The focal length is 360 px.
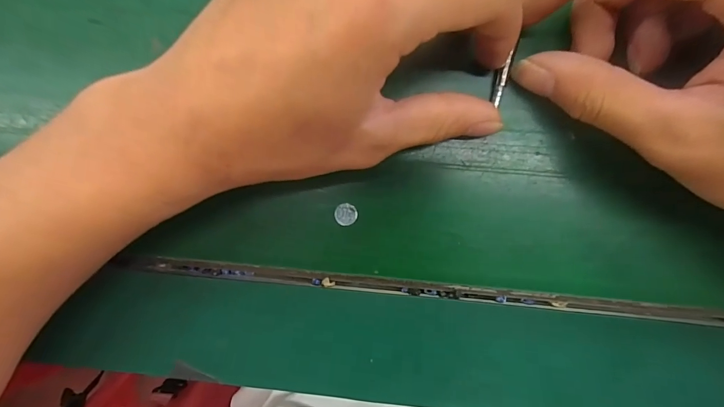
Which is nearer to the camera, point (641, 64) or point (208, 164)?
point (208, 164)

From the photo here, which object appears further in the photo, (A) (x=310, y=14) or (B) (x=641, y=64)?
(B) (x=641, y=64)

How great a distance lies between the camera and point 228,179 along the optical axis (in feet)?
0.39

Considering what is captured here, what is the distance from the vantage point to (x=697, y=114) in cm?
11.5

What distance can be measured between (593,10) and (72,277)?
21.7 centimetres

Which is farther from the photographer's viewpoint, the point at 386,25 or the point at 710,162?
the point at 710,162

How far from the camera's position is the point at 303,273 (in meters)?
0.17

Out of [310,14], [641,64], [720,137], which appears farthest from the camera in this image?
[641,64]

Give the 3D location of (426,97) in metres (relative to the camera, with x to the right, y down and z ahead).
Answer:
(0.024, -0.039, 0.136)

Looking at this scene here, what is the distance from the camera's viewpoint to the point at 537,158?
158mm

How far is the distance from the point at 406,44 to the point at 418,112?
3.4 cm

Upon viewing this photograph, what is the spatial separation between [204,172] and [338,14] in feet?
0.20

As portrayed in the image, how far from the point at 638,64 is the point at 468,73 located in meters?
0.06

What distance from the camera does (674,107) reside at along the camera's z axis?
0.12 m

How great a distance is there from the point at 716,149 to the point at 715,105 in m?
0.01

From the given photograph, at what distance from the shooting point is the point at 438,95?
137 millimetres

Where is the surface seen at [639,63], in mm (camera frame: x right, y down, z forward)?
(104, -53, 144)

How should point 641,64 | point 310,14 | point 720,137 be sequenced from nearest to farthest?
point 310,14, point 720,137, point 641,64

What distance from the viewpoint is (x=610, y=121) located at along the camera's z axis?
0.13 meters

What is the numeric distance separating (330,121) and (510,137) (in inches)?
3.42

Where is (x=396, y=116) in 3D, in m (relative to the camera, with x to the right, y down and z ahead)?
(0.012, -0.030, 0.127)

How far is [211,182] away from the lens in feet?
0.38

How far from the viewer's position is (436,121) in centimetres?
13.4
